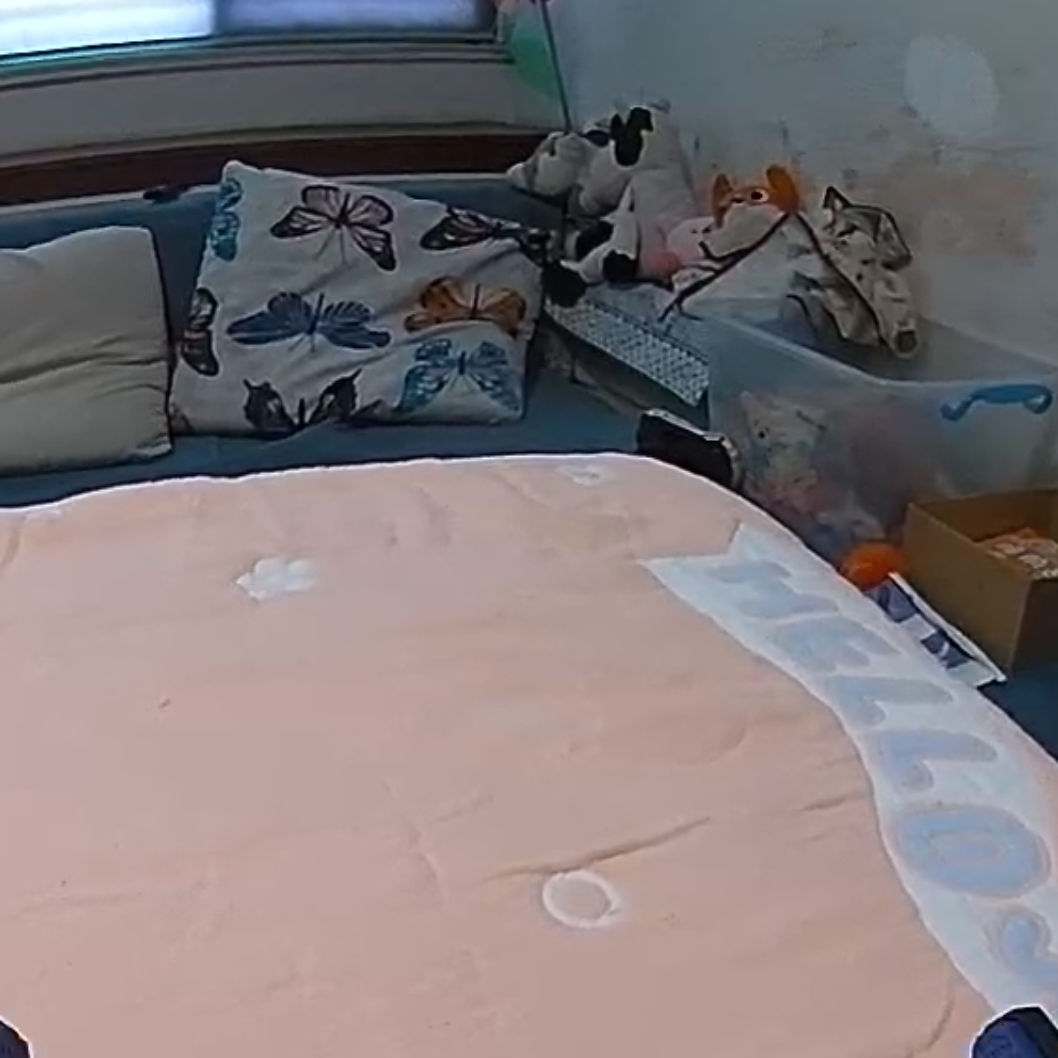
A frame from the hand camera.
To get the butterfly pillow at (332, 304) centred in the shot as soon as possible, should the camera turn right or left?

Left

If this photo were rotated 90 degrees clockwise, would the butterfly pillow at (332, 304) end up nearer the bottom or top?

Top

